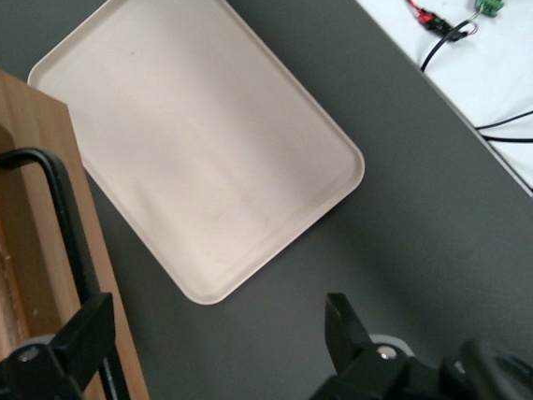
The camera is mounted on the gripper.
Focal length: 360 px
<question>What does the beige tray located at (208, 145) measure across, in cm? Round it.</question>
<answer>28 centimeters</answer>
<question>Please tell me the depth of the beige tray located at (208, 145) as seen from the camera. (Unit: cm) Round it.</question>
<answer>45 centimeters</answer>
